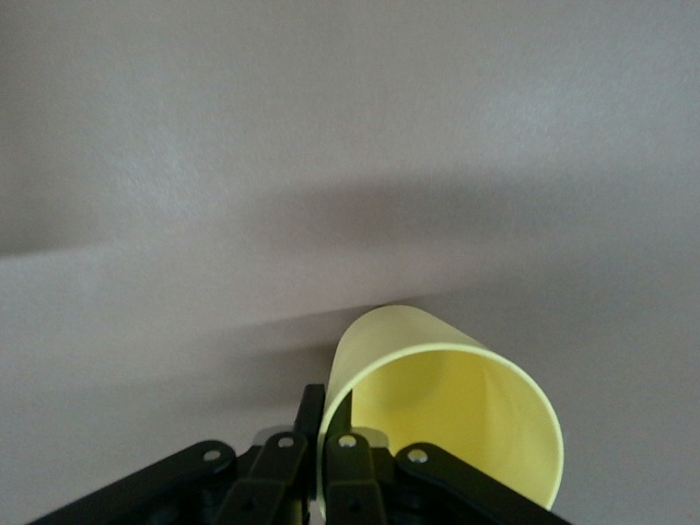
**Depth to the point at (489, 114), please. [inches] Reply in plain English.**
7.7 inches or so.

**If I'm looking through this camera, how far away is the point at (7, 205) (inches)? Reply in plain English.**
Maybe 7.1 inches.

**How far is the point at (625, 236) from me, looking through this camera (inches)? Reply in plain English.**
8.3 inches or so.

